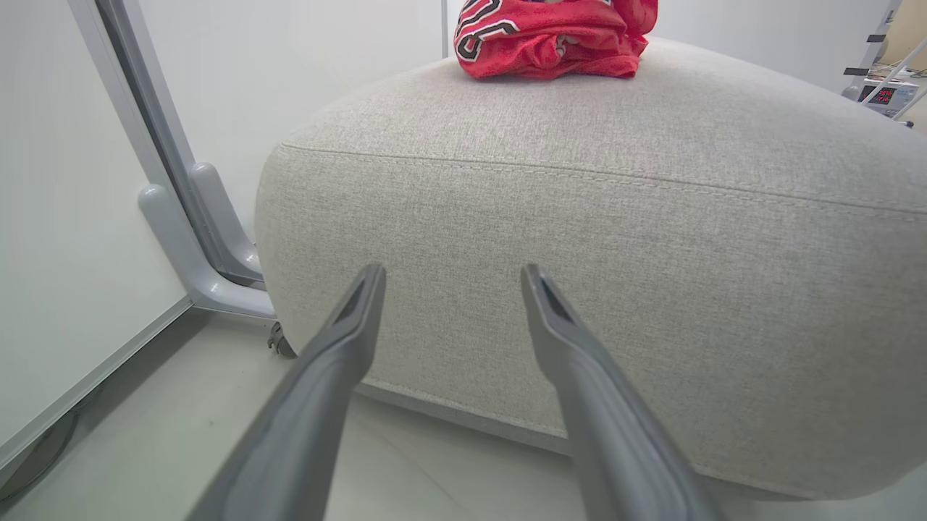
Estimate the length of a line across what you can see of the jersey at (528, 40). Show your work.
True size ≈ 17.0 cm
Opposite edges: (453, 40), (646, 40)
Size in the image = 646 - 453 = 193 px
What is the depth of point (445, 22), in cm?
129.3
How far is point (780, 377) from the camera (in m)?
0.196
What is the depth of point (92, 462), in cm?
36.4
